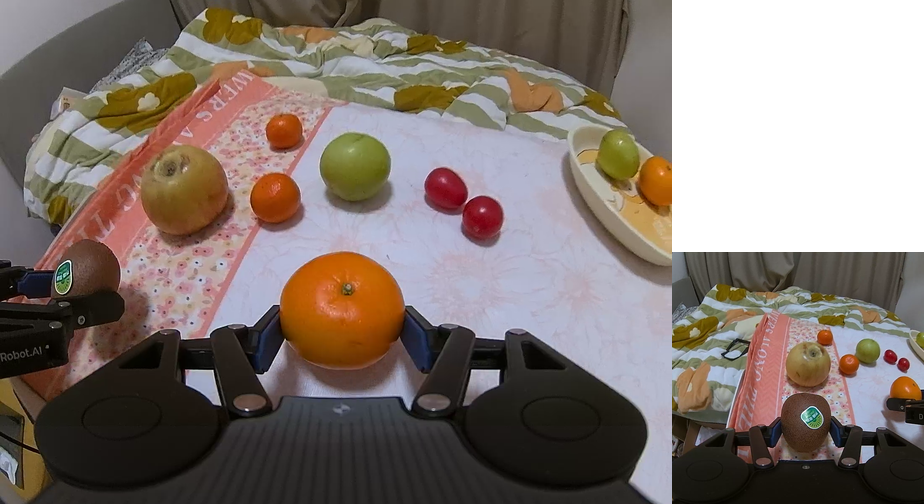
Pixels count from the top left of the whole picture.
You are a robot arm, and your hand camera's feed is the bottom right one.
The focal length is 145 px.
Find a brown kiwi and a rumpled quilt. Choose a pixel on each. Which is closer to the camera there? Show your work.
Brown kiwi: at (804, 420), depth ≈ 12.3 cm
Rumpled quilt: at (699, 333), depth ≈ 62.1 cm
Comparison: 12.3 < 62.1
Closer to the camera: brown kiwi
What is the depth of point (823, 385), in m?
0.241
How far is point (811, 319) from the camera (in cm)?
74.3
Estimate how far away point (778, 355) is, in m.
0.282
